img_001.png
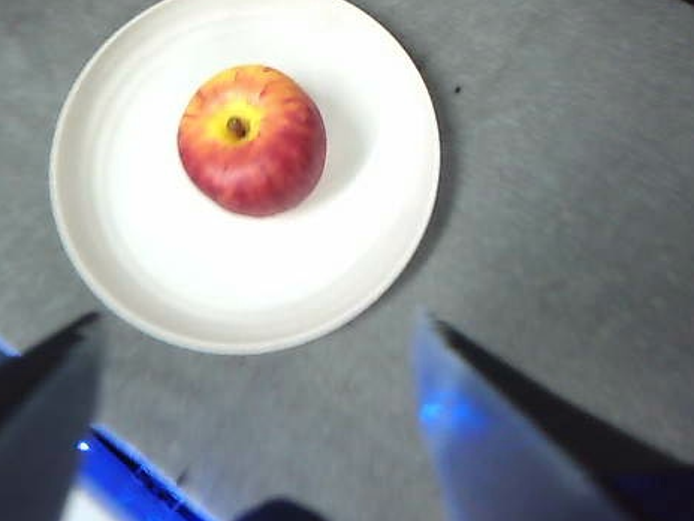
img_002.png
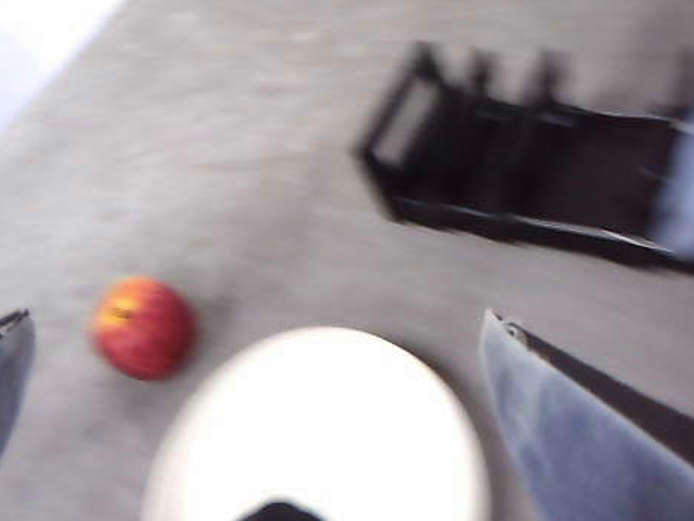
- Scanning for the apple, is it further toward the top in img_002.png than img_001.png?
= no
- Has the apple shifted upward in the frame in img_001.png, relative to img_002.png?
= yes
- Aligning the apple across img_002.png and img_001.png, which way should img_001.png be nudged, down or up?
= down
